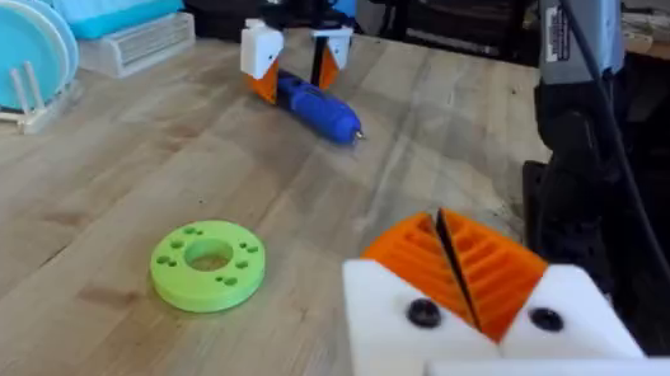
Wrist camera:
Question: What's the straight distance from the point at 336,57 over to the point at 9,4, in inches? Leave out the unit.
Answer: 14.8

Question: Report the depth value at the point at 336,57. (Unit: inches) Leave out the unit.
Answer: 24.1

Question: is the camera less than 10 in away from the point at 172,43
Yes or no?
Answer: No

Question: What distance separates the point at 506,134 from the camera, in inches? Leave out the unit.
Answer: 25.4

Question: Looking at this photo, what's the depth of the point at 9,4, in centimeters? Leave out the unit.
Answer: 50.2

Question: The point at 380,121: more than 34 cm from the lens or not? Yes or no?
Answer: Yes

